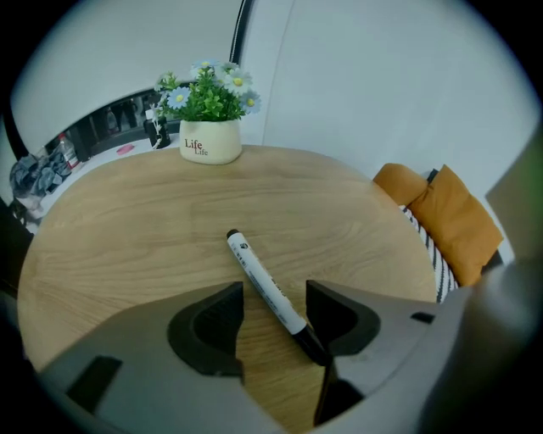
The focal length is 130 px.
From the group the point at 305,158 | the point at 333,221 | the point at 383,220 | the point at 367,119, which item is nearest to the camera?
the point at 333,221

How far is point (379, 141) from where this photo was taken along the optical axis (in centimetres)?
52.1

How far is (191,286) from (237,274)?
0.044 metres

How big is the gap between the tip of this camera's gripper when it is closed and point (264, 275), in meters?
0.018

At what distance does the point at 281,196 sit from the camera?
19.8 cm

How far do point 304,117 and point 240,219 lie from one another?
1.567 ft

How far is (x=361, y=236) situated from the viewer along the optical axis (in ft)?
0.572

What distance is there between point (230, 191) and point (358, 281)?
0.681 ft

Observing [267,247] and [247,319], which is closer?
[247,319]

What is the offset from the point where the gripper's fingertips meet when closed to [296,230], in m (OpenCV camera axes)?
(0.021, -0.036, 0.049)

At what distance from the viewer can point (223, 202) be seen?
6.57 inches

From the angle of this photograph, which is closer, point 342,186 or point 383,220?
point 383,220

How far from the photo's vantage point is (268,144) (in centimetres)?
46.4

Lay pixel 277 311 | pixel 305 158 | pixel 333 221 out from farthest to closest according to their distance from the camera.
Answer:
pixel 305 158 > pixel 333 221 > pixel 277 311

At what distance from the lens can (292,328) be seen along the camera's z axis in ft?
0.264

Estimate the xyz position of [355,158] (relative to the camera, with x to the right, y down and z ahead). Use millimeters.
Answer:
(436, -314, 584)

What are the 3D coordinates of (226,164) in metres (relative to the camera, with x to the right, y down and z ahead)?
(-0.092, -0.102, 0.230)

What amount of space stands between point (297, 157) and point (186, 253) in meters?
0.325

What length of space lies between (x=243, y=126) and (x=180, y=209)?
393mm

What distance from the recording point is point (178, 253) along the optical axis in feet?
0.363

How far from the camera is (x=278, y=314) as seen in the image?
0.087m

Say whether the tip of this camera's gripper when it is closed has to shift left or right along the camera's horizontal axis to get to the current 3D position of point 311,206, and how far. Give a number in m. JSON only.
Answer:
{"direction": "right", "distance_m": 0.052}

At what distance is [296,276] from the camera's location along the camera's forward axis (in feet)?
0.395

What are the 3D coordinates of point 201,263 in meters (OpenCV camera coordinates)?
(-0.070, 0.045, 0.110)

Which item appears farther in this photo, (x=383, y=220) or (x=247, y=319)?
(x=383, y=220)

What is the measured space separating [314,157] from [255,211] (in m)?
0.291

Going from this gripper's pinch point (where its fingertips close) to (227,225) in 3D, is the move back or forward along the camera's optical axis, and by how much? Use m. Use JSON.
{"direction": "forward", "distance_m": 0.034}
